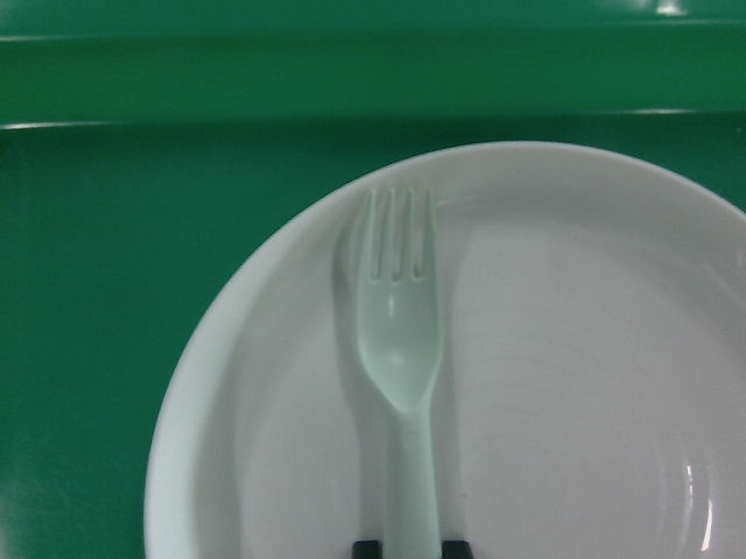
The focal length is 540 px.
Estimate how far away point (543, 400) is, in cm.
14.2
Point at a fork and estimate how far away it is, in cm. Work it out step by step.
Pixel: (400, 338)
Endpoints: (365, 373), (437, 373)
Size in pixels = 437 − 365 = 72 px
Physical size ≈ 1.9 cm
Depth = focal length × physical size / size in pixels = 540 × 1.9 / 72 = 14.2 cm
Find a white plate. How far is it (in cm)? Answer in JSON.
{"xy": [583, 386], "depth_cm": 14.2}
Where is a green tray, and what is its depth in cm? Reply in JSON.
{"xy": [105, 292], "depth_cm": 15.1}
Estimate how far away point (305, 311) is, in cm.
14.2
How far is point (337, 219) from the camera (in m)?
0.139
